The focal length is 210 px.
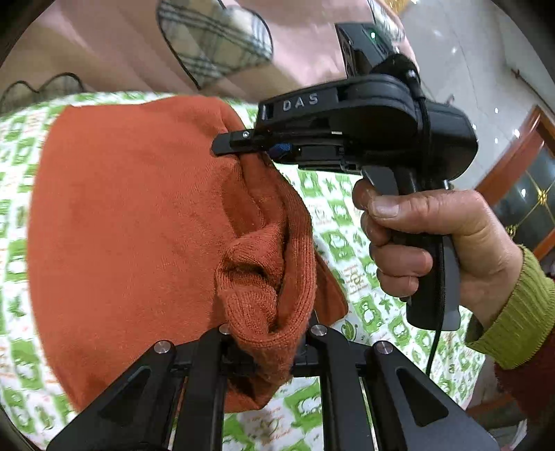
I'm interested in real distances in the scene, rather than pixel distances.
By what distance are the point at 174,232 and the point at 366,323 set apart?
203 millimetres

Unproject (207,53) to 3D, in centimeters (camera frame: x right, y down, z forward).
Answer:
(-10.4, -28.4, 24.0)

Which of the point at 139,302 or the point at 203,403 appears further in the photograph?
the point at 139,302

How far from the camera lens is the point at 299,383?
0.469 ft

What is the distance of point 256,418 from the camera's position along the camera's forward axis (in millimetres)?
116

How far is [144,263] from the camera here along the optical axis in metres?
0.116

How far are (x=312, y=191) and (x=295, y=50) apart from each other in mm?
283

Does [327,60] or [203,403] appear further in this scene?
[327,60]

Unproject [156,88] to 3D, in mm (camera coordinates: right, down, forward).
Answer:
(-182, -228, 243)

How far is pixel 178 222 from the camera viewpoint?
13.7 cm

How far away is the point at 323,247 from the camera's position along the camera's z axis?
217mm

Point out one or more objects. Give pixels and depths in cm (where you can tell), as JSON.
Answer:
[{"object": "green-and-white patterned bedspread", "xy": [333, 222], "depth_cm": 24.2}, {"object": "tiled floor", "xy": [468, 59]}, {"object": "orange knit garment", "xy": [131, 222], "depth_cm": 12.2}]

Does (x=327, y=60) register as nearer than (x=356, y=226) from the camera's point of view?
No

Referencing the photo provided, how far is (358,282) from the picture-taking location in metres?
0.218

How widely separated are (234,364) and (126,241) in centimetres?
10.2

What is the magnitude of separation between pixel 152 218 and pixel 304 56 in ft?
1.286

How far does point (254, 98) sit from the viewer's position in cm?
34.5

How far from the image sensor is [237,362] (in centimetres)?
7.1
